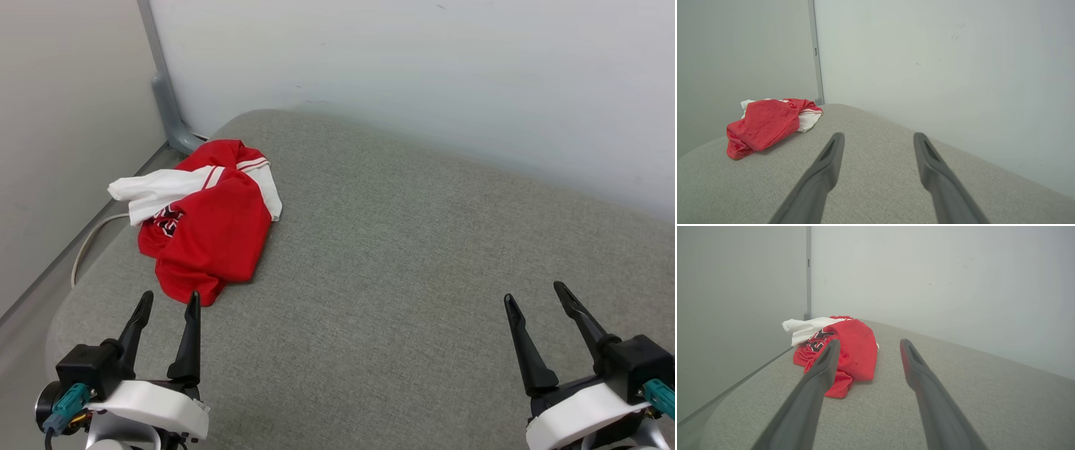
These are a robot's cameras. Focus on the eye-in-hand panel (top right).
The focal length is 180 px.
In the real world, how long is the garment at (767,121)?
254mm
Estimate how far from the lens the garment at (767,121) is.
392mm
